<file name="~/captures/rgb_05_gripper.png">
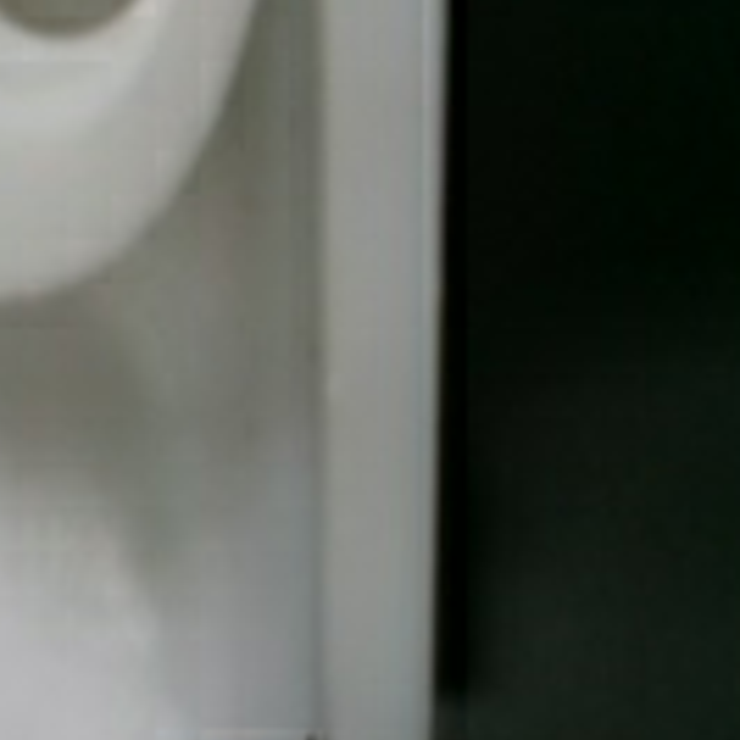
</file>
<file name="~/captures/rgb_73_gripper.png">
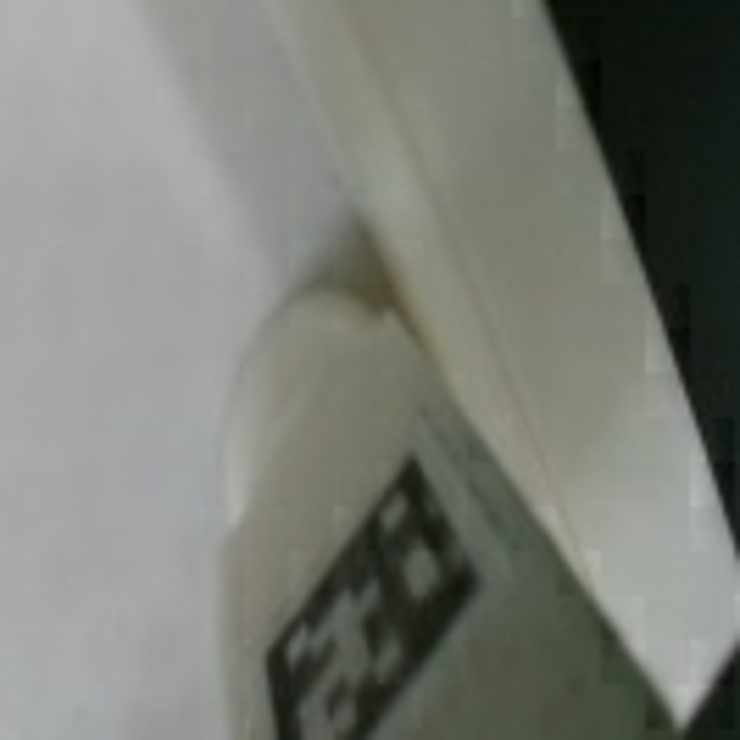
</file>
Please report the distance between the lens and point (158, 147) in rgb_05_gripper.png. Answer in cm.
5.1 cm.
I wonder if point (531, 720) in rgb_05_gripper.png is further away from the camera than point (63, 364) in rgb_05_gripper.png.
Yes.
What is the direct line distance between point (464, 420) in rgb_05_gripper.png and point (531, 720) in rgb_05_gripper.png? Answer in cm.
2.1 cm.
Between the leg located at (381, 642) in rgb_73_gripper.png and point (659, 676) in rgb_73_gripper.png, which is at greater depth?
Point (659, 676) in rgb_73_gripper.png.
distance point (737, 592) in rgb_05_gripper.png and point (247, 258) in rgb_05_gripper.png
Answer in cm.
5.8 cm.
